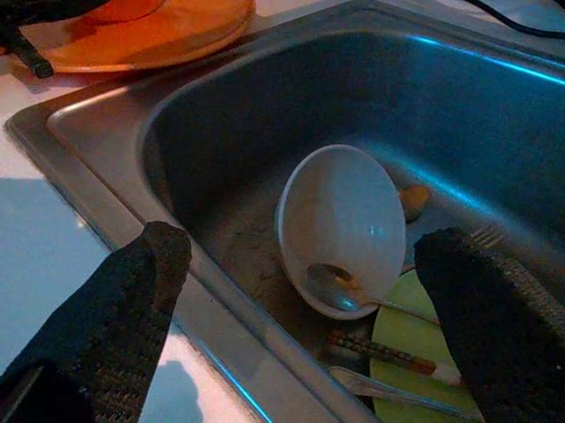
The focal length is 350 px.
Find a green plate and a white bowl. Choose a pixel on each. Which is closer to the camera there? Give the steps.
Green plate: at (415, 345), depth: about 32.0 cm
White bowl: at (345, 220), depth: about 36.1 cm
Comparison: 32.0 < 36.1
Closer to the camera: green plate
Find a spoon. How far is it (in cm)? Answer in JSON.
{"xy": [332, 277], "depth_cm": 34.9}
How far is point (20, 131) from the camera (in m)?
0.233
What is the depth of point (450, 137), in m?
0.415
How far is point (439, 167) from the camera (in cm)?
44.3
